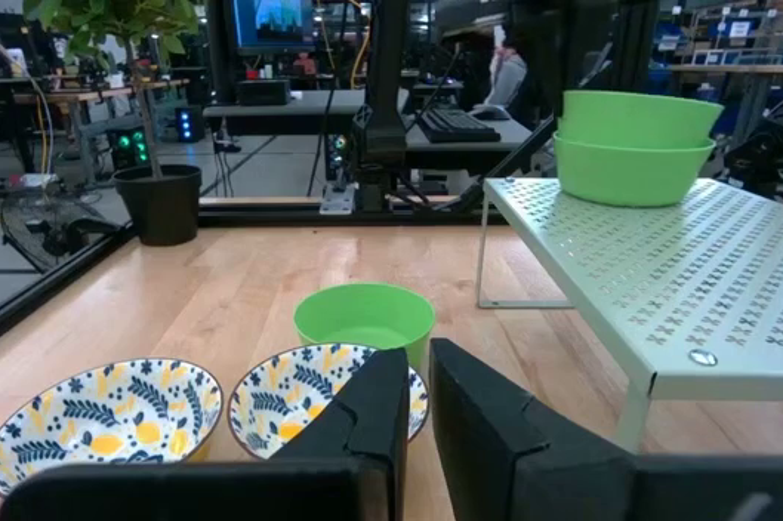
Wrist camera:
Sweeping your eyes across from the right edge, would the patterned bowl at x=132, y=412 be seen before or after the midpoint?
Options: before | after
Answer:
after
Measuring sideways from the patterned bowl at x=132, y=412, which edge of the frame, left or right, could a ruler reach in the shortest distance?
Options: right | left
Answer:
left
